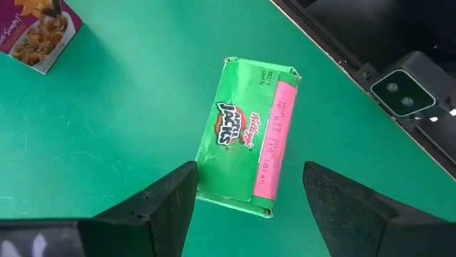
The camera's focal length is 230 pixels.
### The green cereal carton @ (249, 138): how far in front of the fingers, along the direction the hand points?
Estimated 0.006 meters.

